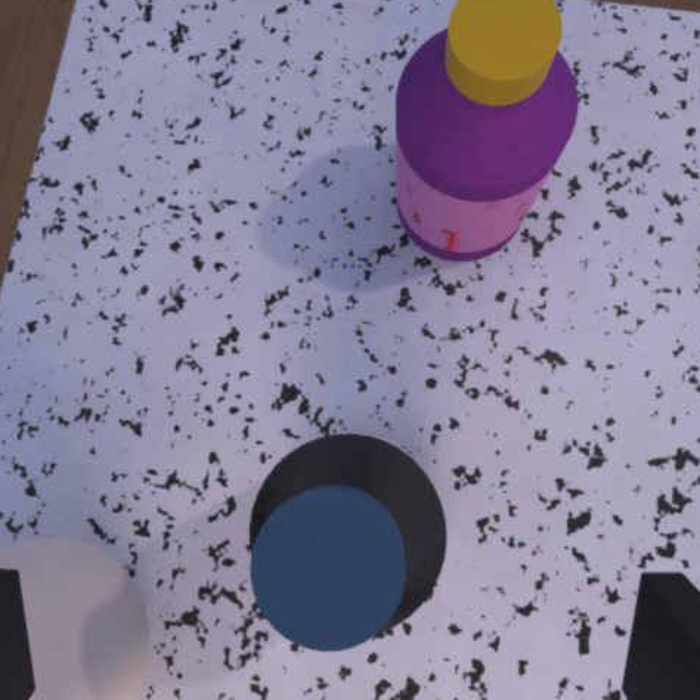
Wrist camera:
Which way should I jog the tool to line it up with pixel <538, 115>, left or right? Right.
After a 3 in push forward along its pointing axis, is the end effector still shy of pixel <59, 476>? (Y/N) Y.
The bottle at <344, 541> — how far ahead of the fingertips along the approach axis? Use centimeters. 2.6 cm.
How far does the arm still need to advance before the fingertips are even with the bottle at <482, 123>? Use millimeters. 117 mm.
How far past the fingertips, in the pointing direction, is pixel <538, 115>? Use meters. 0.119 m.
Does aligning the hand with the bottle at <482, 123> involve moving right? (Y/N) Y.
